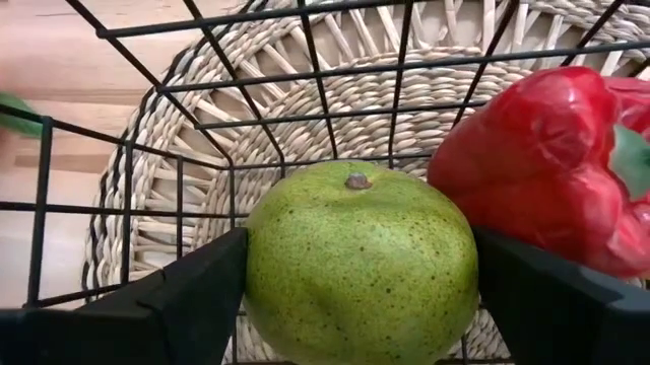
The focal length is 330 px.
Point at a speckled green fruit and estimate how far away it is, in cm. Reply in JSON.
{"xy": [362, 265], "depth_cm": 8.0}
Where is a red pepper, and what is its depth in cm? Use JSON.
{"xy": [549, 177], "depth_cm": 8.6}
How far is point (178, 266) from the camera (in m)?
0.07
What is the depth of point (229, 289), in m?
0.09
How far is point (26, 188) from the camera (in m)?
0.20
